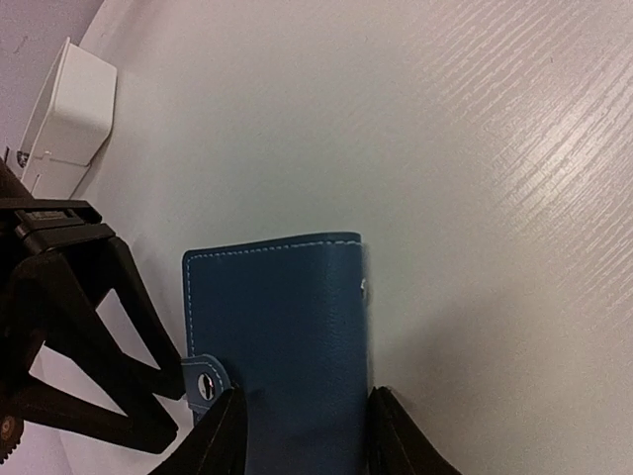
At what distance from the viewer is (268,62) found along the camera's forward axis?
139 millimetres

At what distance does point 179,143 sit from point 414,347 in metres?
0.154

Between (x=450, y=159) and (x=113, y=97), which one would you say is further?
(x=113, y=97)

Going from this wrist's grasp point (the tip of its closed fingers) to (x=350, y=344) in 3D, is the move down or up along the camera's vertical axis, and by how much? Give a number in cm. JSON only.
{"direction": "up", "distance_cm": 2.1}

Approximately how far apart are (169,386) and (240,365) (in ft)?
0.237

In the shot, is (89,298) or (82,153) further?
(82,153)

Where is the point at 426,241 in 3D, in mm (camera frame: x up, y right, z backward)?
(-3, 34, -93)

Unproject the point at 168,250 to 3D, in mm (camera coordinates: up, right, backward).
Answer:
(-10, -73, -167)

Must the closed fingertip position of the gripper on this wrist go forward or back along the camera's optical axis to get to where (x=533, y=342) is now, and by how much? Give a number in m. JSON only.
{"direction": "back", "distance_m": 0.021}

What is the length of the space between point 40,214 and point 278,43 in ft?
0.404

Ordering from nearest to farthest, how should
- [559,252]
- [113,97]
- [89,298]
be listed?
[559,252] → [89,298] → [113,97]

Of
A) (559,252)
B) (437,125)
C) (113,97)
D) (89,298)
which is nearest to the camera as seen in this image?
(559,252)

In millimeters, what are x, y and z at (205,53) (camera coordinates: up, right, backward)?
(103, -59, -171)

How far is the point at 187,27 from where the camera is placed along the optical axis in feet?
0.627

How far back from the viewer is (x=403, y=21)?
102 millimetres

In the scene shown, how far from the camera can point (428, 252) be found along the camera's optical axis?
9.2 cm

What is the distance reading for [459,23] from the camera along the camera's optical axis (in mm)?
90

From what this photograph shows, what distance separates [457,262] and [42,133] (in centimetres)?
28.8

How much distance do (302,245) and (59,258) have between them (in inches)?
2.93

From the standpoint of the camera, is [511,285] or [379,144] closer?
[511,285]

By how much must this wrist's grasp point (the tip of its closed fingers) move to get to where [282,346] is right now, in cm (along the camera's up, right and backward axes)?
(1.9, -0.7, -0.2)

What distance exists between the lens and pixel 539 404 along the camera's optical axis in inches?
2.67

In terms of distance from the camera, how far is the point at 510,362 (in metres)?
0.075

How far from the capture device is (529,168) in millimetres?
77

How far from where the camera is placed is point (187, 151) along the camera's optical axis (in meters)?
0.167

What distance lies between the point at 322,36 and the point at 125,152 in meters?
0.171

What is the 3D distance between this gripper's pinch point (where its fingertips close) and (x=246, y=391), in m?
0.020
